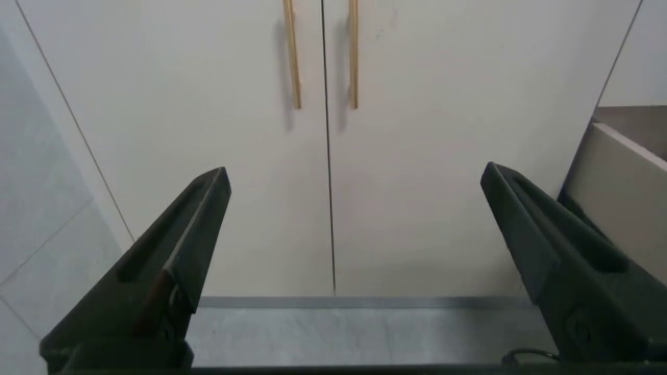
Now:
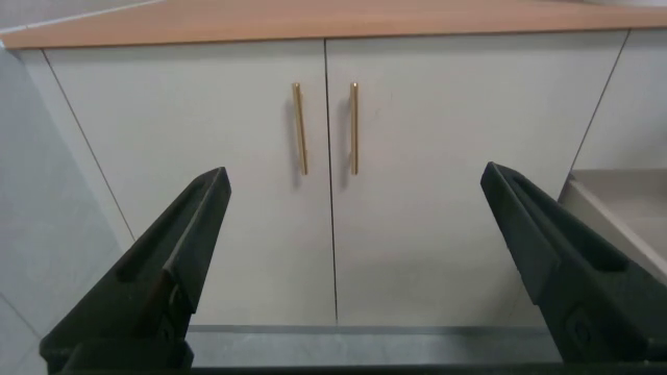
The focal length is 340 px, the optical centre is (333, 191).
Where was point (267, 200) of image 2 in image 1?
[257, 145]
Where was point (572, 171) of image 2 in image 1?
[596, 114]
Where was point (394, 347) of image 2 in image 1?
[396, 321]
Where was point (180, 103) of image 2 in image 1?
[158, 25]
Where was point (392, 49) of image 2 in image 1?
out of view
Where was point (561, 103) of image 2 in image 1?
[586, 24]
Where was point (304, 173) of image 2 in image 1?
[298, 107]
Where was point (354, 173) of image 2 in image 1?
[354, 108]
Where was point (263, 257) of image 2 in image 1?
[253, 215]
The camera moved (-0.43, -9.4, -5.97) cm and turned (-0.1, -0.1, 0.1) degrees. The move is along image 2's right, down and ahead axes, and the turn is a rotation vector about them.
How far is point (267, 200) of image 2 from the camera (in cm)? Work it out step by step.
In image 1: (257, 145)
Lens distortion: small
With the camera's turn undone = (257, 145) rotated by (0.1, 0.1, -0.1) degrees = (258, 145)
Parallax in y = 145 - 200 = -55 px
Pixels from centre = 145 - 191 = -46 px
Depth = (focal length * move down - pixels from centre * move ahead) / parallax = (340 * (-9.4) - (-46) * (-5.97)) / (-55) = (-3196 - 274.62) / (-55) = -3470.62 / (-55) = 63.1 cm
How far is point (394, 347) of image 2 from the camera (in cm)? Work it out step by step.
In image 1: (396, 321)
Lens distortion: small
With the camera's turn undone = (396, 321) rotated by (0.1, 0.1, -0.1) degrees = (397, 320)
Parallax in y = 320 - 347 = -27 px
Pixels from centre = 320 - 191 = 129 px
Depth = (focal length * move down - pixels from centre * move ahead) / parallax = (340 * (-9.4) - 129 * (-5.97)) / (-27) = (-3196 - (-770.13)) / (-27) = -2425.87 / (-27) = 89.8 cm
